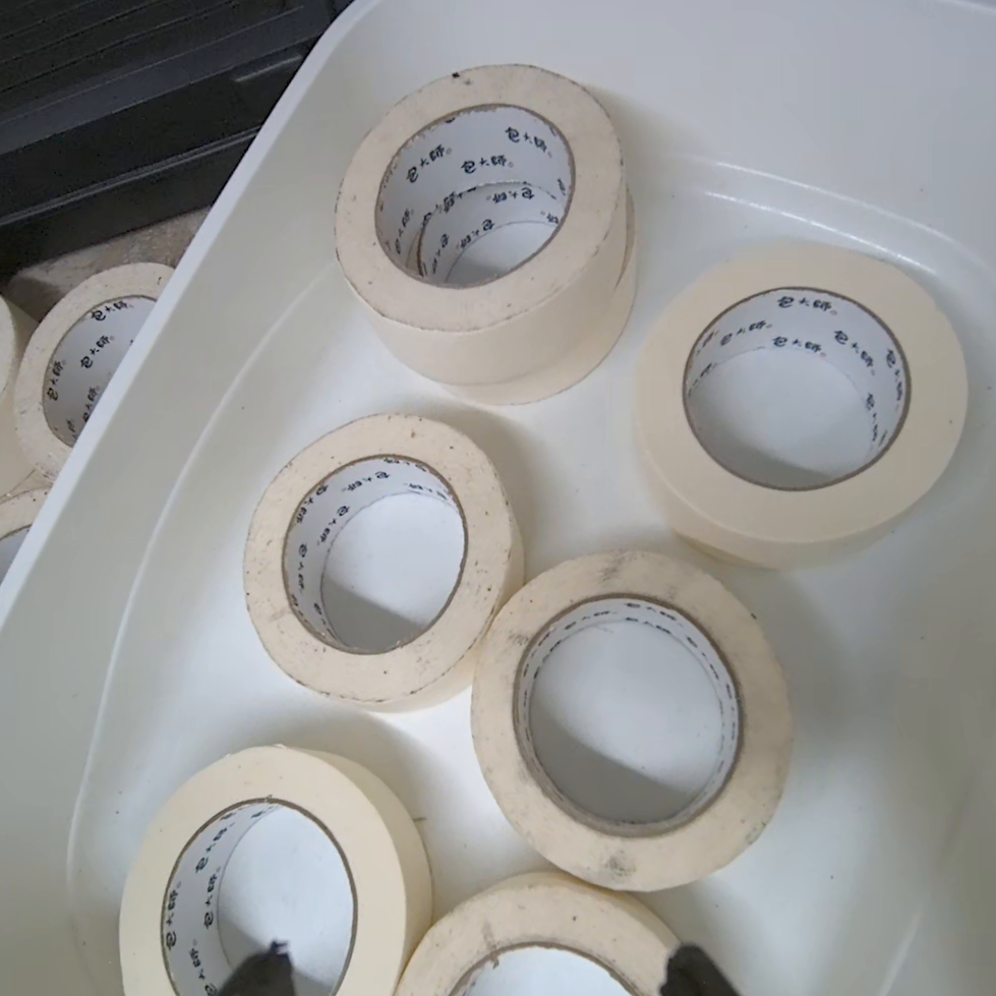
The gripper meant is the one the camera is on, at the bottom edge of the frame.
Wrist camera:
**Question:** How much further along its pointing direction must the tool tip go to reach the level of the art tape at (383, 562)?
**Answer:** 9.0 in.

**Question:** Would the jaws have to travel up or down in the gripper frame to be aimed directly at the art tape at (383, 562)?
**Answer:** Down.

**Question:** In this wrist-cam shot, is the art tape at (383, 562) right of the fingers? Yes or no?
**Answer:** No.

